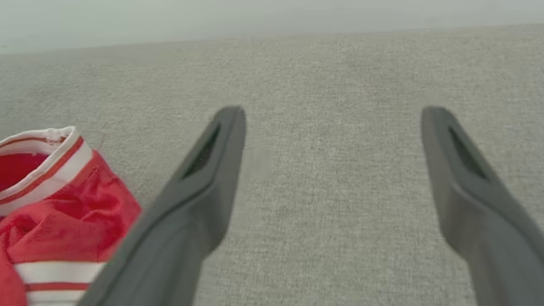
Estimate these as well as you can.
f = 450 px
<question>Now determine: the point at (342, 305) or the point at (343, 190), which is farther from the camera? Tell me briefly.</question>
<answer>The point at (343, 190) is further.</answer>
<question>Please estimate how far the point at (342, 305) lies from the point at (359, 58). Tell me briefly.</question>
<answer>My estimate is 23.3 cm.</answer>
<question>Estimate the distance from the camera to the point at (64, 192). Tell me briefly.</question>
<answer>Around 23.7 cm.</answer>
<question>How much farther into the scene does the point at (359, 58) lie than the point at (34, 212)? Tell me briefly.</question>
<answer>Close to 15.7 cm.</answer>
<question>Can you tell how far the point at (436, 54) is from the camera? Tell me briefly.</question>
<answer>Its depth is about 37.0 cm.</answer>
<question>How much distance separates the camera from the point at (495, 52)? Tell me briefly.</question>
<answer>It's roughly 35.5 cm from the lens.</answer>
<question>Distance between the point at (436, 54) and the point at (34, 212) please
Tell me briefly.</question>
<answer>~31.6 cm</answer>
